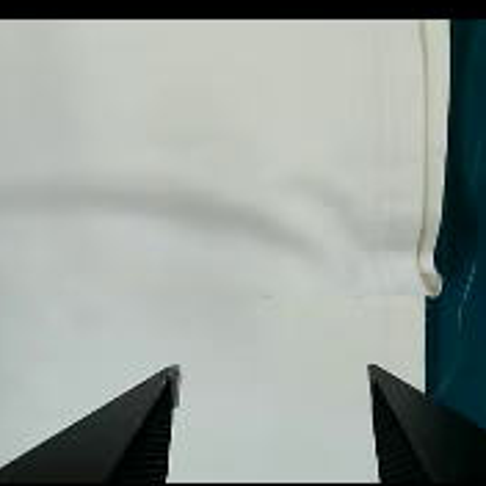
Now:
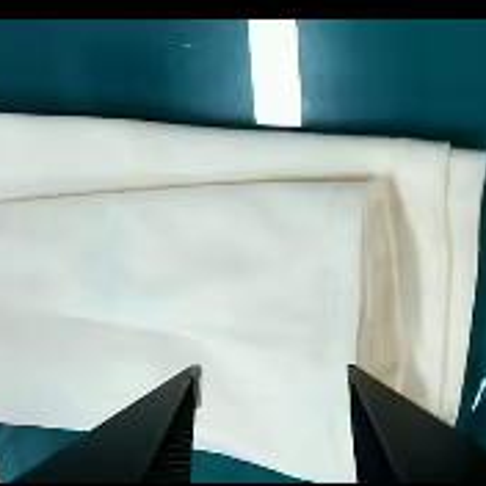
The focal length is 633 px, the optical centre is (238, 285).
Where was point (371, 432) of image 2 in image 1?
on the gripper
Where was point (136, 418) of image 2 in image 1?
on the gripper
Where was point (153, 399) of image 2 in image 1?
on the gripper
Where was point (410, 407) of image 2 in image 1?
on the gripper
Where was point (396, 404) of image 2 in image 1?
on the gripper
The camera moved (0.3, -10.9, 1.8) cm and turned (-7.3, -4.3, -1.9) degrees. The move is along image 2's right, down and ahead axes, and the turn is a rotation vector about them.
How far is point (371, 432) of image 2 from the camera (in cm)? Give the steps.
Match in image 1: it moves with the camera, so can't triangulate
Depth by eye ≈ 13.6 cm
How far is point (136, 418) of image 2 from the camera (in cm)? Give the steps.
Match in image 1: it moves with the camera, so can't triangulate
Depth by eye ≈ 13.2 cm
